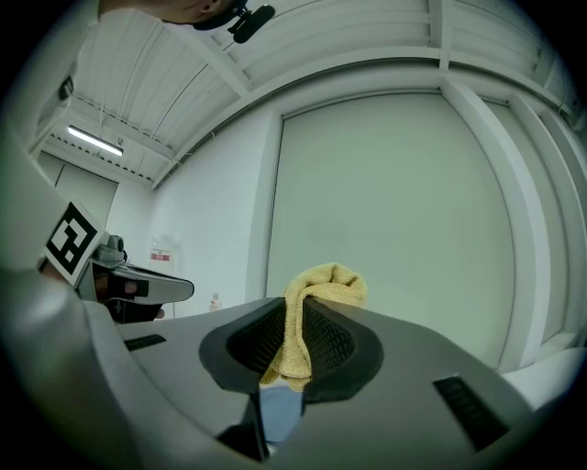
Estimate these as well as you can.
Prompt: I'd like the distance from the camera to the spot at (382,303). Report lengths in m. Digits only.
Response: 0.551

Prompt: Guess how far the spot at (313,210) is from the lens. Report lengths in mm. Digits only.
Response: 827

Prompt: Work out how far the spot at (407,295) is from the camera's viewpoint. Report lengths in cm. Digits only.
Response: 50.8

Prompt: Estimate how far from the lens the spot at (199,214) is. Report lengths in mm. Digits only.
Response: 1170

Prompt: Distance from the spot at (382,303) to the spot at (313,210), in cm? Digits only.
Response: 62.5

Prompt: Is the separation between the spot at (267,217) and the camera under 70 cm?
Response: no

